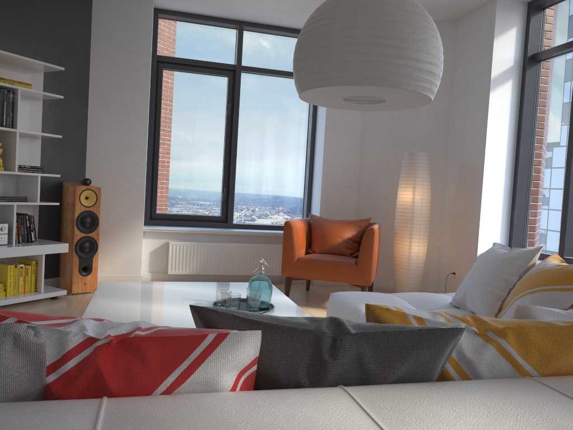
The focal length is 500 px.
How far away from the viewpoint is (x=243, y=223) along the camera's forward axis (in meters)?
5.94

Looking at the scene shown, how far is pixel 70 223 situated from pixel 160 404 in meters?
4.16

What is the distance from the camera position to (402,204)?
5052 mm

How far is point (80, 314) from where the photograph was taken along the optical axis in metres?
3.94

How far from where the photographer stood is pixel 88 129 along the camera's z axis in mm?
5041

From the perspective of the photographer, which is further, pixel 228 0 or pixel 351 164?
pixel 351 164

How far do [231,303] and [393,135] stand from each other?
12.1ft

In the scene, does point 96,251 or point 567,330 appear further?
point 96,251

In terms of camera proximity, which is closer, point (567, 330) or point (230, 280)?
point (567, 330)

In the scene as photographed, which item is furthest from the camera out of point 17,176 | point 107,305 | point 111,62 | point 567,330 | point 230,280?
point 230,280

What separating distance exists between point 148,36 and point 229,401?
16.5ft

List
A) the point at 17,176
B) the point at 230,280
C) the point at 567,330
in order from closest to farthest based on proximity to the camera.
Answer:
the point at 567,330, the point at 17,176, the point at 230,280

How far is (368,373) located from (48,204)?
412 centimetres

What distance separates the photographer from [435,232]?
5393 millimetres

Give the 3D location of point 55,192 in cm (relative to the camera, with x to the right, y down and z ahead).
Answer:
(-222, -21, 478)

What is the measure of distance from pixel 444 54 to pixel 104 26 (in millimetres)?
3555

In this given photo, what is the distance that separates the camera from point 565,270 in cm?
235

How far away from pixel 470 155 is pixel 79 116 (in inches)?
154

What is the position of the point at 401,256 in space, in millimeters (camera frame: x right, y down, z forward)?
(1172, 425, 5056)

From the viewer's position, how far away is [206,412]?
752 millimetres

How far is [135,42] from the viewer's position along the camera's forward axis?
511 cm

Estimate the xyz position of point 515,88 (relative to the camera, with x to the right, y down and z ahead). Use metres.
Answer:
(2.19, -1.21, 4.74)

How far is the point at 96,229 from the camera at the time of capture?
466 cm
